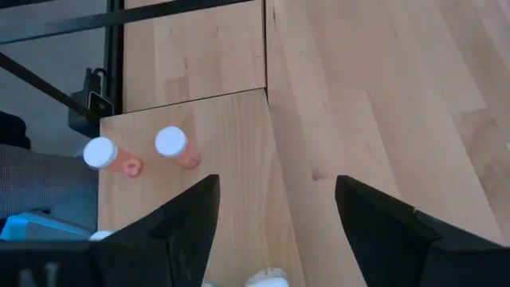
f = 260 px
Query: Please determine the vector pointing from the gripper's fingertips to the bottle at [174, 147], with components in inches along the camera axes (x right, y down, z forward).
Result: (-3.1, -0.6, 4.3)
